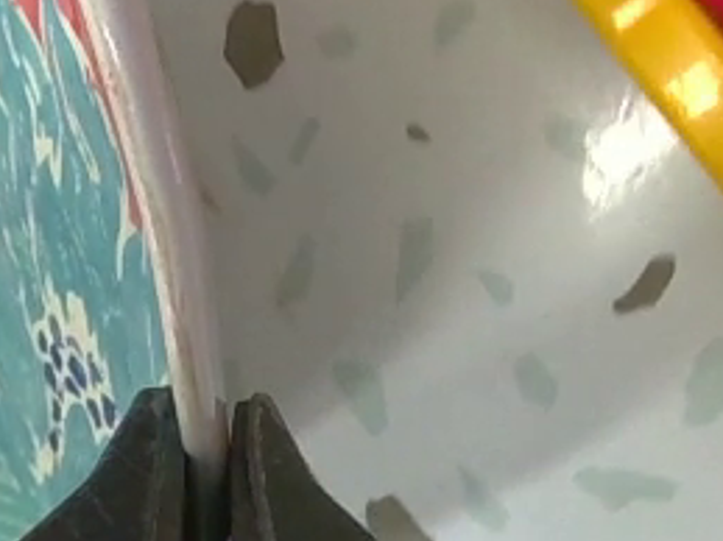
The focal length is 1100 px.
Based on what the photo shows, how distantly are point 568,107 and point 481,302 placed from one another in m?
0.042

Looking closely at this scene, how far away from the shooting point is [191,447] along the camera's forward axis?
11.7 cm

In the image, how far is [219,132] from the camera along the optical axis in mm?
245

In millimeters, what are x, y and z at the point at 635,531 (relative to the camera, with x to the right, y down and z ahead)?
(53, 52, 224)

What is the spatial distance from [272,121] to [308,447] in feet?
0.239

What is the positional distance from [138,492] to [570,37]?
14.5cm

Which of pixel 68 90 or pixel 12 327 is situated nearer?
pixel 68 90

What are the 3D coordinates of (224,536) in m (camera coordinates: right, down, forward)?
(-0.015, 0.029, 0.118)

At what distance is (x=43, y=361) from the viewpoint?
0.597 ft

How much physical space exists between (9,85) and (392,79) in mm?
91

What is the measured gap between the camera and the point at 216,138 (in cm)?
24.6

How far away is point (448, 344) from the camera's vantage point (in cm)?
23.3

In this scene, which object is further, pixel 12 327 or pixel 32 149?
pixel 12 327

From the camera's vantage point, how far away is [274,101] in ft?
0.787

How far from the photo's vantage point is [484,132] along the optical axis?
0.226 metres

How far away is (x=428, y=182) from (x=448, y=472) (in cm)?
6.1

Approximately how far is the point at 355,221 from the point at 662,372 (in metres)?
0.068

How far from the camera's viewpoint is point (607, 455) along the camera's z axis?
0.224 metres

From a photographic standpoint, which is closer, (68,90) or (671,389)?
(68,90)

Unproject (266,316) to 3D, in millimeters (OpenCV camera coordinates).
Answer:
(-22, 10, 246)

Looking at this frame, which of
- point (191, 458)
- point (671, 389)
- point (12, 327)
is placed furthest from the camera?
point (671, 389)

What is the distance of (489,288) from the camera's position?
22.9 centimetres

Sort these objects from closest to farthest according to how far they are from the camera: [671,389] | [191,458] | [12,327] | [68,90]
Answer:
[191,458] < [68,90] < [12,327] < [671,389]
